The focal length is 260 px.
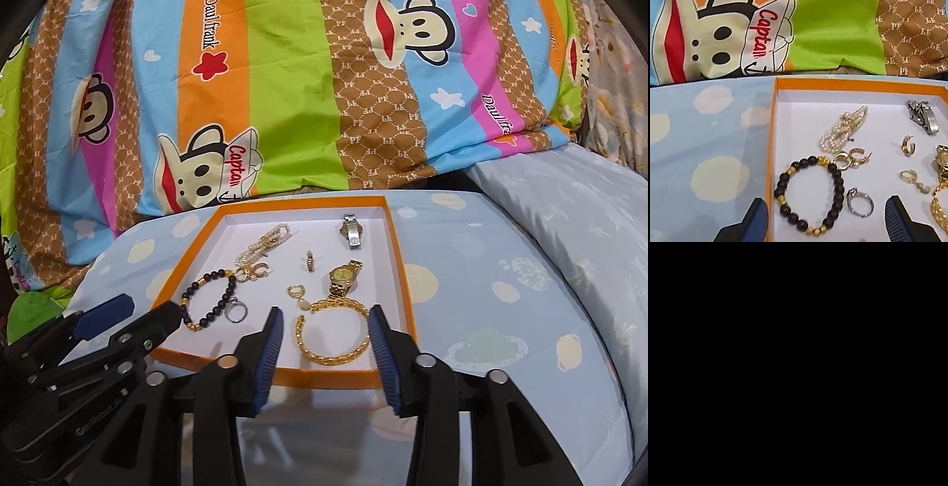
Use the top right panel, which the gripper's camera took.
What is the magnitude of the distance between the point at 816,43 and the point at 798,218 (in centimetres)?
27.3

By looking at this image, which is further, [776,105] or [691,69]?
[691,69]

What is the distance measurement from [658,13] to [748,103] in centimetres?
19.9

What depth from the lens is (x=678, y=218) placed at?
17.1 cm

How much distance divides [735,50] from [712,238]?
0.268 meters

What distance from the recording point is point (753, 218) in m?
0.100

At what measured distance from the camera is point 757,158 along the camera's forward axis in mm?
223

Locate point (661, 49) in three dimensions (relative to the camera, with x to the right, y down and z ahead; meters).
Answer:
(-0.195, -0.101, 0.325)

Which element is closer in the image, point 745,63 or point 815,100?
point 815,100

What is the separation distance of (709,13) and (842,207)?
29.7 cm

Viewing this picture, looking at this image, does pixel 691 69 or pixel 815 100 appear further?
pixel 691 69

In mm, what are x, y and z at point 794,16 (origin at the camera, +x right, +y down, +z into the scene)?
(-9, -153, 365)

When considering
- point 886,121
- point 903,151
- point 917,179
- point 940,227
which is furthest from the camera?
point 886,121

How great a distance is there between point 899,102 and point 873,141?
0.079m

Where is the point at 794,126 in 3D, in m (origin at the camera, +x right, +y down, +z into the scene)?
(-0.004, 0.005, 0.258)

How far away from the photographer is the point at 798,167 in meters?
0.211

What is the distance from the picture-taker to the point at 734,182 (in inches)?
7.93

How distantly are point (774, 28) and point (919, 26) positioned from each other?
0.226 m

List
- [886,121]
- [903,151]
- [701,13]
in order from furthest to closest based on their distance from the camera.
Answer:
[701,13] > [886,121] > [903,151]

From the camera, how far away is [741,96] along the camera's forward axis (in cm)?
29.7

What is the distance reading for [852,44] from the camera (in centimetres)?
37.1

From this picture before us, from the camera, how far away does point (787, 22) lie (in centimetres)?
36.9

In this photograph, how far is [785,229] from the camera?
0.168 meters
